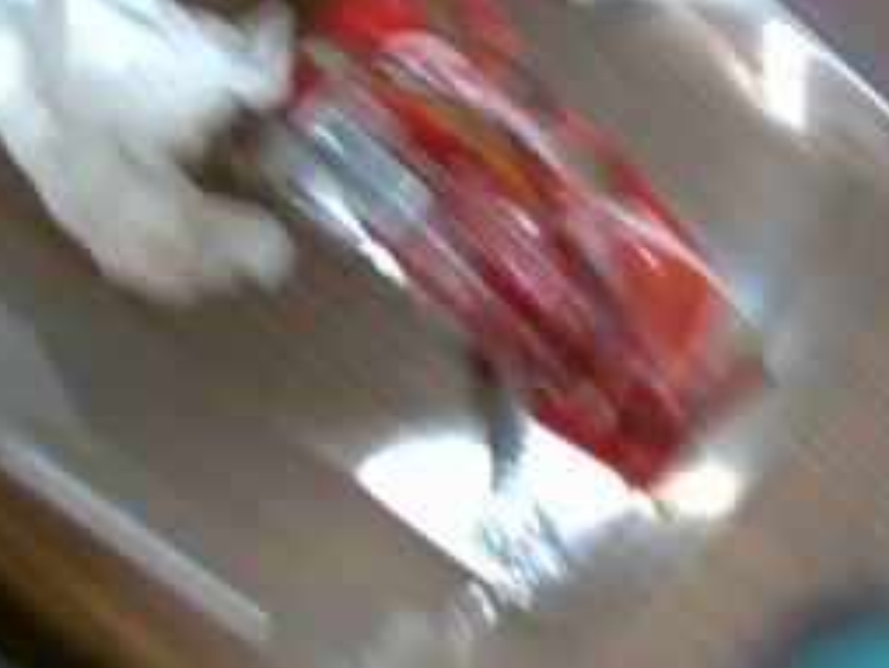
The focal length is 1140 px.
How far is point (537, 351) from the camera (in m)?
0.267
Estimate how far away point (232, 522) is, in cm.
28.0
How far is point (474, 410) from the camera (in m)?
0.285
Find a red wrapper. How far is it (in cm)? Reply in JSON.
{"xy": [439, 159], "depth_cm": 25.2}
